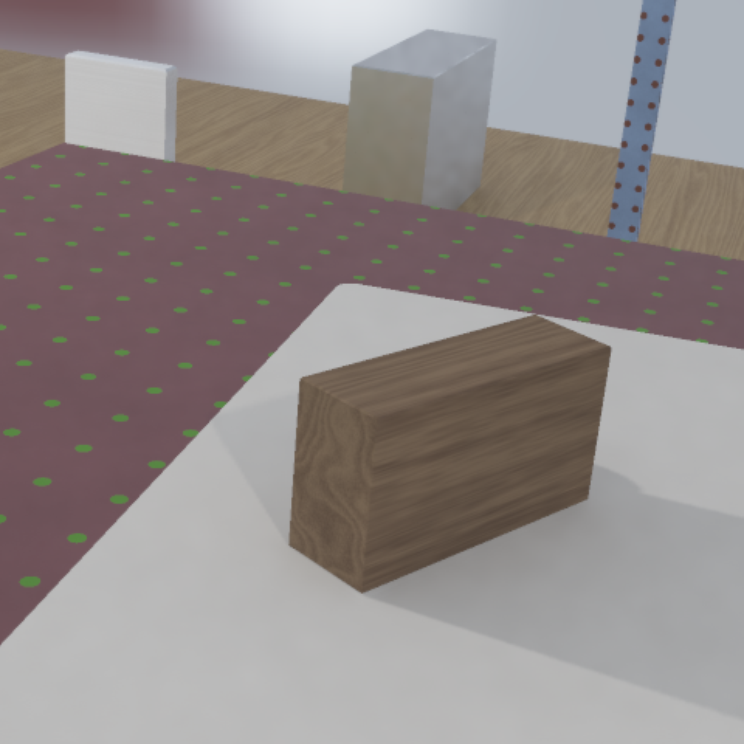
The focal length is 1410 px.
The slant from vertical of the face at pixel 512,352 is 90 deg.
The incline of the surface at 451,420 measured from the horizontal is 90 deg.
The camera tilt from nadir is 67 deg.
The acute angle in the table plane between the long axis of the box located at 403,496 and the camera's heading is 46 deg.
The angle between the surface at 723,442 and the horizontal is 0 deg.
